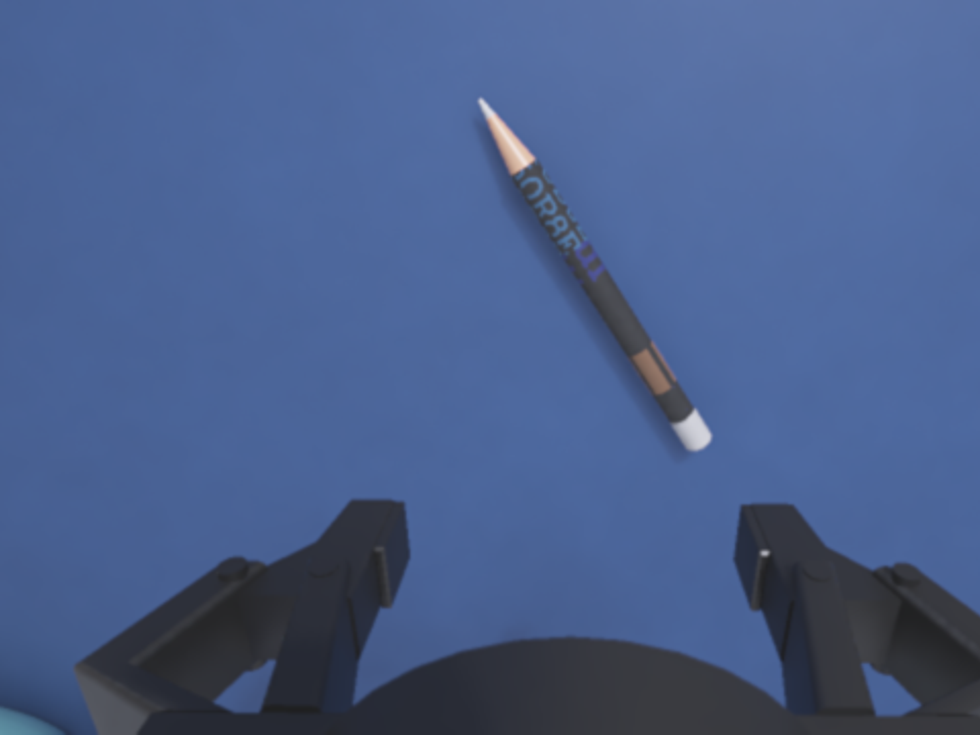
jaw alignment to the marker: 0.8 cm to the right; 2.3 cm up
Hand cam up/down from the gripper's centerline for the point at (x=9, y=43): up
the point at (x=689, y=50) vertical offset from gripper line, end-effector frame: 9.7 cm up
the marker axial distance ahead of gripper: 10.8 cm
